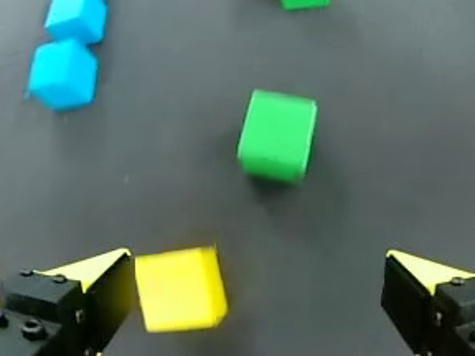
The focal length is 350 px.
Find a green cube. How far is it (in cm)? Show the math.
Location: (279, 121)
Endpoints: (242, 130), (311, 142)
Size in the image = sqrt((311 - 242)^2 + (142 - 130)^2) = 70 px
Actual size ≈ 3.0 cm
Depth = focal length * actual size / size in the image = 350 * 3.0 / 70 = 15.0 cm
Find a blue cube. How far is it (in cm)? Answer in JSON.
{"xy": [63, 76], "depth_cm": 17.0}
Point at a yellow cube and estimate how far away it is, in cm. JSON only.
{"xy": [180, 282], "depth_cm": 12.9}
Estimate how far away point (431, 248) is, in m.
0.151
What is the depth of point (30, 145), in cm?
19.0
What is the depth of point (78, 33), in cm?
19.8
